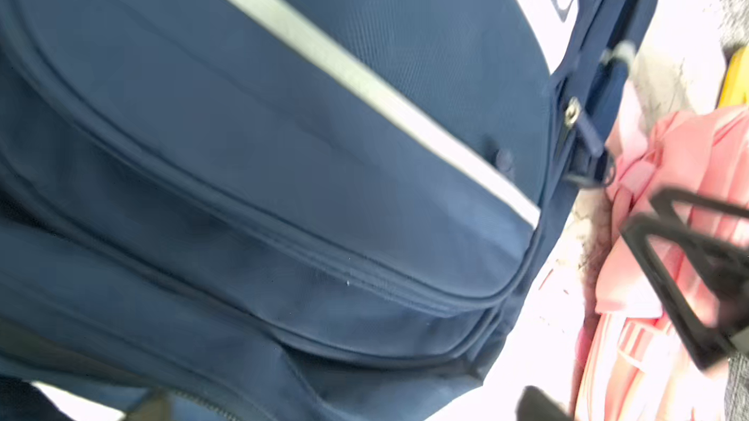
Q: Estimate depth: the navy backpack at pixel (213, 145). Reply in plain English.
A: That's 9.9 cm.
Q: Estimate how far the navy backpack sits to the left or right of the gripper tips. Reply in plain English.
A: Probably 3.4 cm to the left.
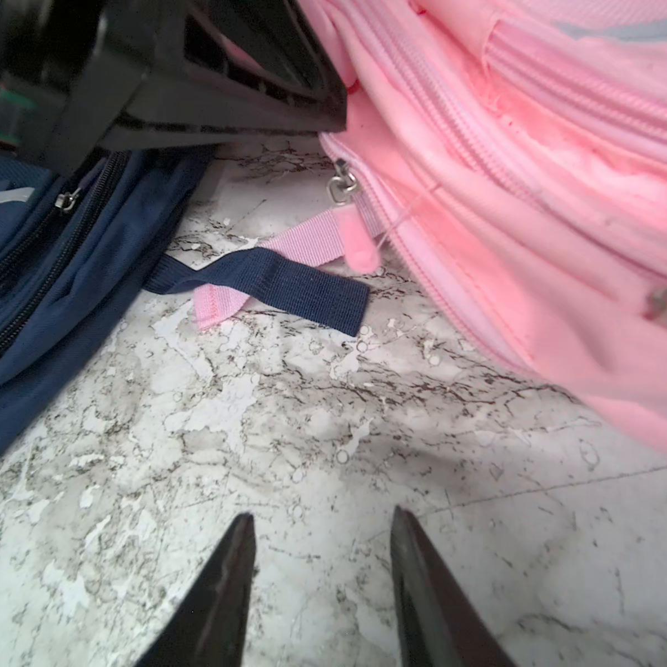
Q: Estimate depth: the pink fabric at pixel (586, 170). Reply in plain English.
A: That's 10.4 cm.
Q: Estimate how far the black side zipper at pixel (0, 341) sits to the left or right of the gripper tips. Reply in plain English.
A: Probably 15.4 cm to the left.
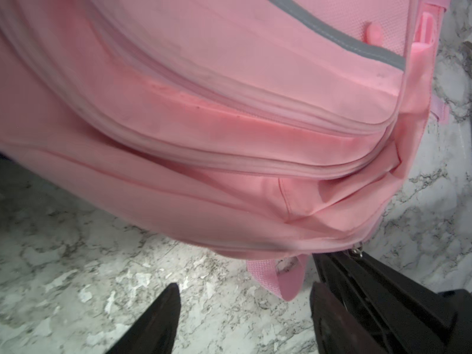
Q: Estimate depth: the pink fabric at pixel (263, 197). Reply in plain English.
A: That's 11.7 cm.
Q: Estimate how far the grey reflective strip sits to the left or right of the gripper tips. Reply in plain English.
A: Probably 8.4 cm to the right.
